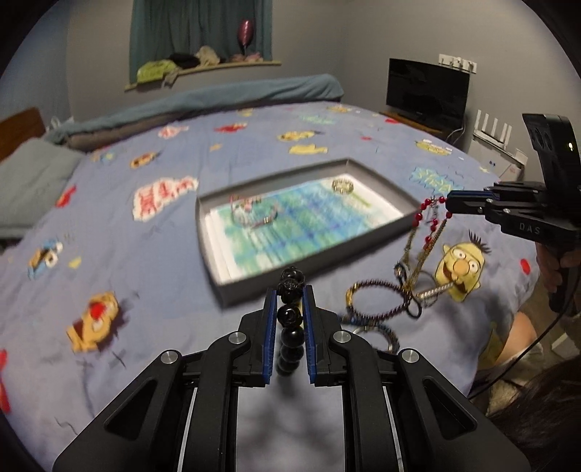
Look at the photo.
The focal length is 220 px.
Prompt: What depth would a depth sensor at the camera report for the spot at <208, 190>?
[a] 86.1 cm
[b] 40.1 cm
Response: [b]

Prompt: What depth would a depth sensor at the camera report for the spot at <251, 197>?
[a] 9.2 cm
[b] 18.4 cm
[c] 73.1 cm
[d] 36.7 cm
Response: [d]

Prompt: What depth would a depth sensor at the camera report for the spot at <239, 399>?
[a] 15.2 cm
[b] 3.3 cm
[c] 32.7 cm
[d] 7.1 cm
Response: [a]

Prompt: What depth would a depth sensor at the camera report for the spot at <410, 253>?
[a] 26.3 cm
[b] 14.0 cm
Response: [a]

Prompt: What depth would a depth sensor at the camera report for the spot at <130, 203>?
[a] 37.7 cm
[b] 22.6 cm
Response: [a]

